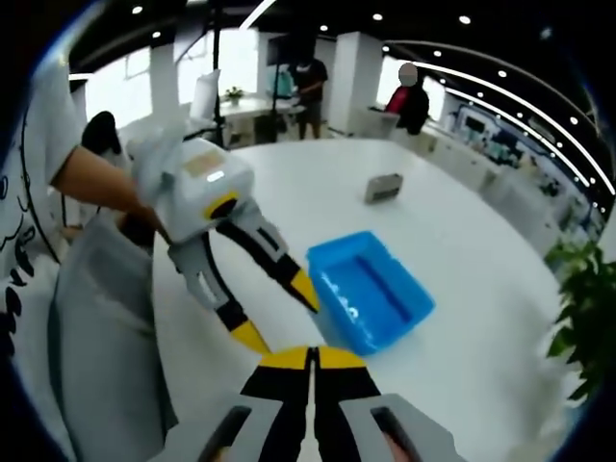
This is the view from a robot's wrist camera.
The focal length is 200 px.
The depth of pixel (252, 226) is 179mm.
The depth at pixel (261, 348) is 165mm.
Measured in 3D, the distance from pixel (247, 351) to pixel (172, 376) is 118mm.
The camera's distance to pixel (172, 376) comes out to 181mm.
distance from pixel (261, 348) to pixel (198, 340) is roughly 131mm
The depth of pixel (168, 349) is 207mm.
Looking through the camera, pixel (198, 340) is about 228mm away.
